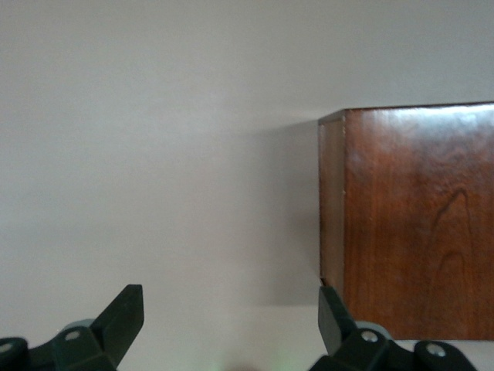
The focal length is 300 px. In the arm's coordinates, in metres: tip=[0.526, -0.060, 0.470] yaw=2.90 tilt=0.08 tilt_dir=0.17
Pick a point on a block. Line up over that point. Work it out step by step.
Block: pixel (407, 171)
Spot straight below the gripper: (261, 191)
Offset right in the image ≈ 0.207 m
Offset up in the image ≈ 0.052 m
Image right, in the arm's axes = (cos(yaw), sin(yaw)) = (cos(2.90), sin(2.90)) = (-0.971, 0.239)
Image up, in the arm's axes = (-sin(yaw), cos(yaw)) = (-0.239, -0.971)
Move = offset right * image right + offset up * image up = 0.207 * (-0.971, 0.239) + 0.052 * (-0.239, -0.971) = (-0.213, -0.001) m
Goal = tip + move = (0.526, -0.060) + (-0.213, -0.001) = (0.313, -0.061) m
Distance to move = sqrt((-0.213)^2 + (-0.001)^2) = 0.213 m
Lined up already (within 0.02 m)? 0.213 >= 0.02, so no
